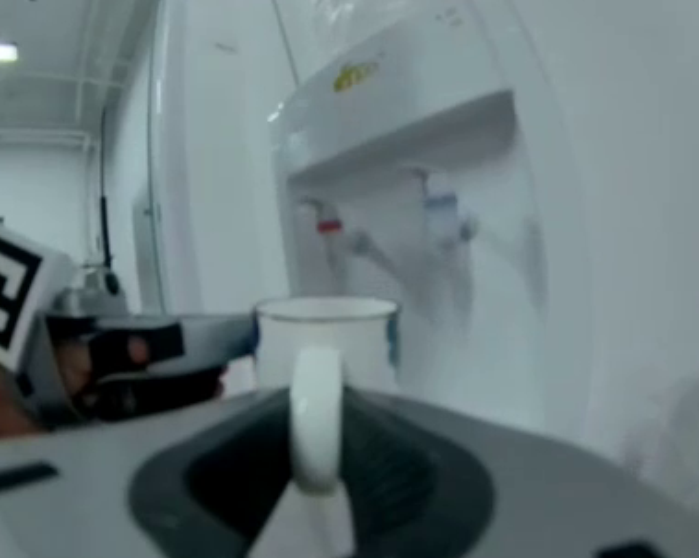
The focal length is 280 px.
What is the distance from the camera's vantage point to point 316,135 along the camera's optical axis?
26.1cm

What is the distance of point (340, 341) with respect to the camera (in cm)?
11.1

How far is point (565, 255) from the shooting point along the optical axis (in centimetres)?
16.1

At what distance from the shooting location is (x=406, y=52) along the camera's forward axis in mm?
188

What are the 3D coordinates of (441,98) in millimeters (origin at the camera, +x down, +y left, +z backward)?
(-134, -73, -182)

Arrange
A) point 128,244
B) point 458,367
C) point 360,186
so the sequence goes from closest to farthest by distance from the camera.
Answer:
1. point 458,367
2. point 360,186
3. point 128,244

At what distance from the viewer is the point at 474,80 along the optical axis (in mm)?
164

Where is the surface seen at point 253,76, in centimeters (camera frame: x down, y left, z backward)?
(-63.0, 28.5, -69.8)

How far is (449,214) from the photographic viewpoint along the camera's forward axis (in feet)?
0.608

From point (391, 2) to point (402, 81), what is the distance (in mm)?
147

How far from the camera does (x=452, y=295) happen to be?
0.789 ft

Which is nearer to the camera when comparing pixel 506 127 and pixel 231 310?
pixel 506 127

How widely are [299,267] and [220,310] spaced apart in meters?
0.472

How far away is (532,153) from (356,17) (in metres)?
0.276

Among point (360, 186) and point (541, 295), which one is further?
point (360, 186)

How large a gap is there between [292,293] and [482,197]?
22.7cm

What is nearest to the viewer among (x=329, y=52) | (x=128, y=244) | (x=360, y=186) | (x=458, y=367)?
(x=458, y=367)

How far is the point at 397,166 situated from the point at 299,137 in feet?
0.373

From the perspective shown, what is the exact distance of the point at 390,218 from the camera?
266 mm

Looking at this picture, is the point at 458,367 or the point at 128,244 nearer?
the point at 458,367

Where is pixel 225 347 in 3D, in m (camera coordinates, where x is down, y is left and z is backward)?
(0.040, 0.069, -0.147)

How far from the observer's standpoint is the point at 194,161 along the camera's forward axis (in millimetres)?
637

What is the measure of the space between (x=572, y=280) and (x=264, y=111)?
0.812m
